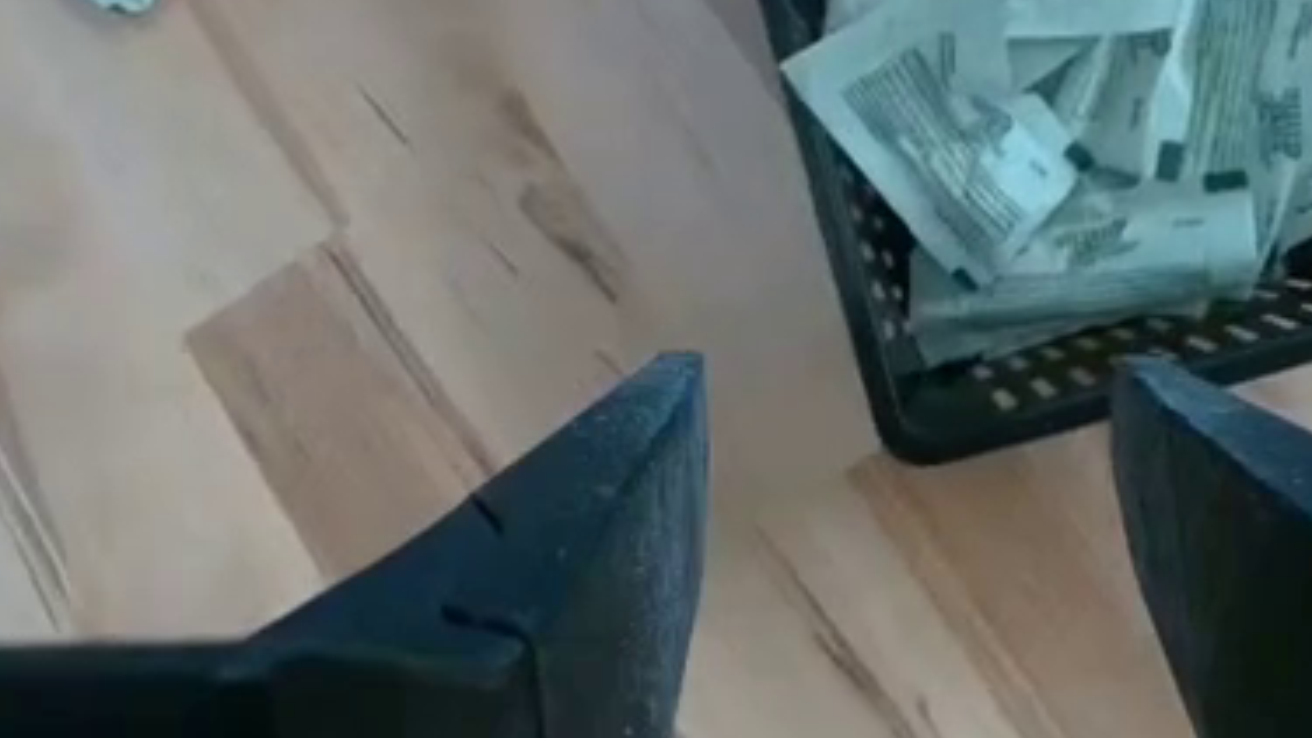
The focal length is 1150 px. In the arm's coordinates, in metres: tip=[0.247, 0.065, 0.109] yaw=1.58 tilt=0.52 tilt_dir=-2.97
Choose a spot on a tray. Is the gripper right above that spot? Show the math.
Tray: pixel (883, 410)
Where the gripper would land: (929, 385)
Gap right in the image ≈ -0.007 m
Gap up in the image ≈ -0.004 m
Image right, in the arm's axes = (cos(yaw), sin(yaw)) = (cos(1.58), sin(1.58)) = (-0.009, 1.000)
Image up, in the arm's axes = (-sin(yaw), cos(yaw)) = (-1.000, -0.009)
Move = gap right × image right + gap up × image up = -0.007 × (-0.009, 1.000) + (-0.004) × (-1.000, -0.009) = (0.004, -0.007) m
Goal = tip + move = (0.247, 0.065) + (0.004, -0.007) = (0.251, 0.058) m
Distance to move = √(0.004² + (-0.007)²) = 0.008 m
Lined up (within 0.02 m)? 0.008 < 0.02, so yes
